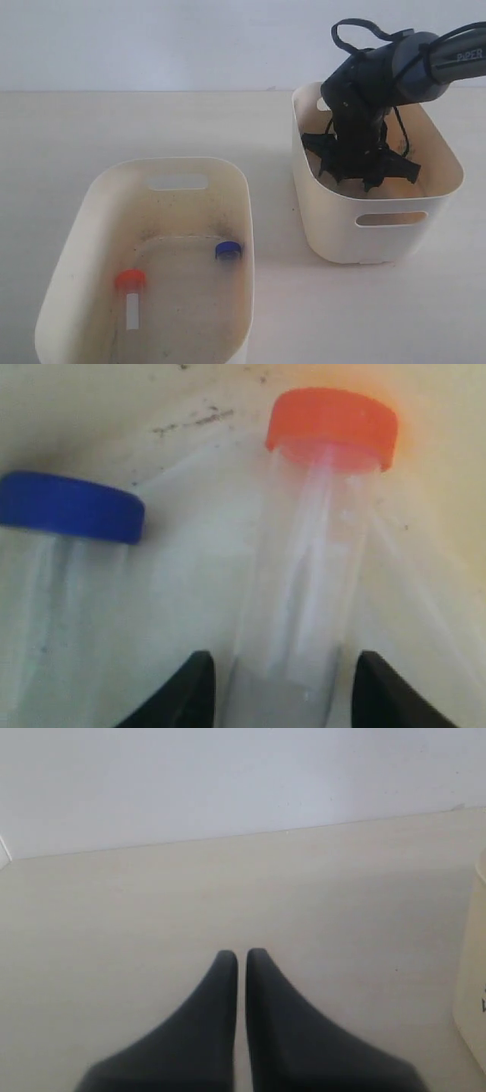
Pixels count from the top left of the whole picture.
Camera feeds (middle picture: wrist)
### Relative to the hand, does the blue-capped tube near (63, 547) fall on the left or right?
left

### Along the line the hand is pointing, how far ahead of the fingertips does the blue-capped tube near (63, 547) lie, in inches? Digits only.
0.8

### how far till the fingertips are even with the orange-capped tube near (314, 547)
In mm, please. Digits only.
20

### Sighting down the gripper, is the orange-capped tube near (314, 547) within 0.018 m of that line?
No

